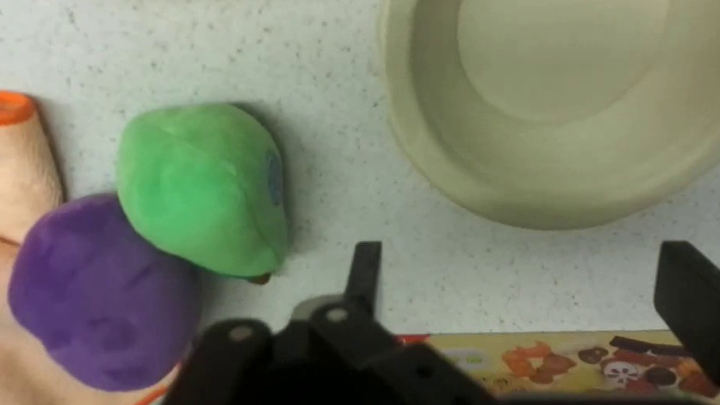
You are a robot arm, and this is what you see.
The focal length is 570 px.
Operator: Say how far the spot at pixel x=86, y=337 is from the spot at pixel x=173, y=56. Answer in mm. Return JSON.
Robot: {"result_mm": 116}
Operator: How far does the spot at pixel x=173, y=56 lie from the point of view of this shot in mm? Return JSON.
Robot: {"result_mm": 241}
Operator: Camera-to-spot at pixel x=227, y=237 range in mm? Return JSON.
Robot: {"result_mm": 221}
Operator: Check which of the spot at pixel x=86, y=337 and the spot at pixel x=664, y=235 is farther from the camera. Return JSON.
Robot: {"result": "spot at pixel x=664, y=235"}
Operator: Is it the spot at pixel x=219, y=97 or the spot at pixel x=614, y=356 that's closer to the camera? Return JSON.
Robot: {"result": "spot at pixel x=219, y=97"}
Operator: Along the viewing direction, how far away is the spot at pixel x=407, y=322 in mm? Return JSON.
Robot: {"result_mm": 320}
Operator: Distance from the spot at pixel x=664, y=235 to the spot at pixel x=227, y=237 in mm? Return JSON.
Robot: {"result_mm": 220}
